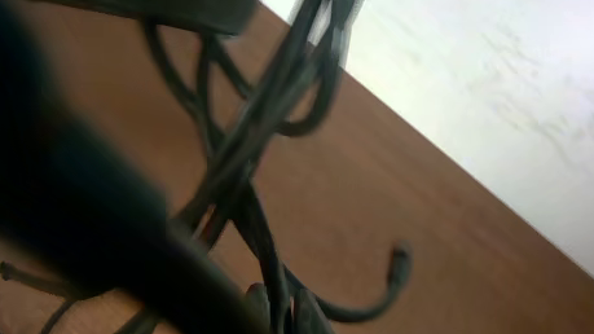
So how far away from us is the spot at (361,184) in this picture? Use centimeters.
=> The camera is 58.2cm from the spot at (361,184).
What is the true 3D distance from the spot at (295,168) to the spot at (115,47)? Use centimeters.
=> Just about 28.7cm.
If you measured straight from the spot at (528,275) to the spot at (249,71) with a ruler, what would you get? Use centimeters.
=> roughly 50.1cm
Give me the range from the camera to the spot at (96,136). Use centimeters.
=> I'd say 46.8cm.
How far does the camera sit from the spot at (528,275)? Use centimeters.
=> 61.3cm from the camera.
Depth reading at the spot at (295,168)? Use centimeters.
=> The spot at (295,168) sits about 55.4cm away.
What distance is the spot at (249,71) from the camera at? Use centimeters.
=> It's roughly 61.5cm from the lens.
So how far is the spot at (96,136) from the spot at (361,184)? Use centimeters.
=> Close to 34.1cm.
